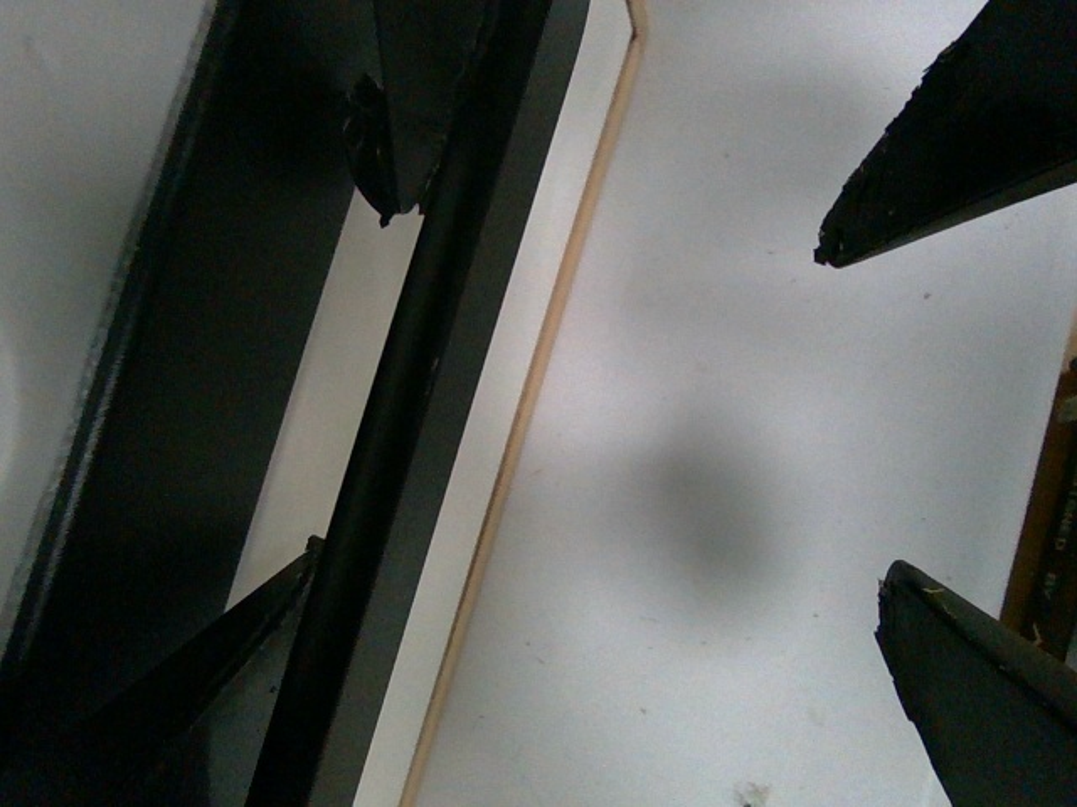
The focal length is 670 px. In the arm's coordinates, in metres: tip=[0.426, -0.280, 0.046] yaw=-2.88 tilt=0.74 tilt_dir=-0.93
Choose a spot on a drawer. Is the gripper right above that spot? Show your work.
Drawer: at (312, 422)
Spot straight below the gripper: (682, 538)
Offset right in the image ≈ -0.056 m
Offset up in the image ≈ 0.022 m
Image right, in the arm's axes = (cos(yaw), sin(yaw)) = (cos(-2.88), sin(-2.88)) = (-0.966, -0.259)
Image up, in the arm's axes = (-sin(yaw), cos(yaw)) = (0.259, -0.966)
Move = offset right × image right + offset up × image up = -0.056 × (-0.966, -0.259) + 0.022 × (0.259, -0.966) = (0.060, -0.007) m
New position = tip + move = (0.426, -0.280) + (0.060, -0.007) = (0.486, -0.287) m
Length of the move = √(0.060² + (-0.007)²) = 0.060 m
Lined up (within 0.02 m)? 0.060 ≥ 0.02, so no
